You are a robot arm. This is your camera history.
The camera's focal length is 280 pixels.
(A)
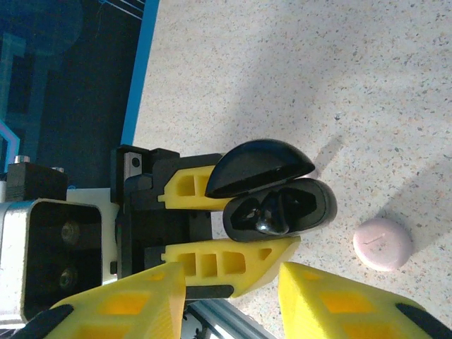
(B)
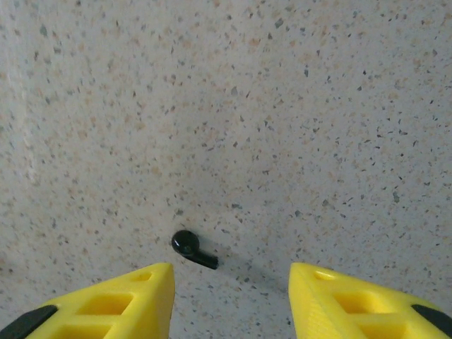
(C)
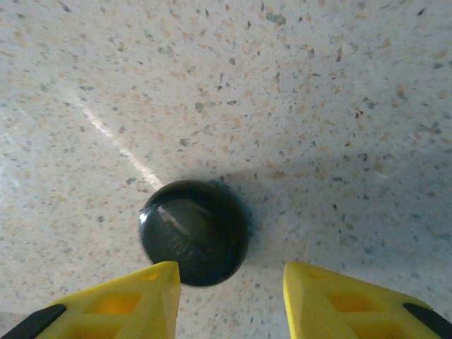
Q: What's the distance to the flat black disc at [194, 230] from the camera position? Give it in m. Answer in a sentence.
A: The flat black disc at [194, 230] appears at a camera distance of 0.109 metres.
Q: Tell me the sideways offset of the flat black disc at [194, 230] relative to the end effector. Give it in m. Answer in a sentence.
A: Compared with the fingertips, the flat black disc at [194, 230] sits off to the side by 0.014 metres to the left.
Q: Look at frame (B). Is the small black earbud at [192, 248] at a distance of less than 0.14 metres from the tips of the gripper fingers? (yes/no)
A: Yes.
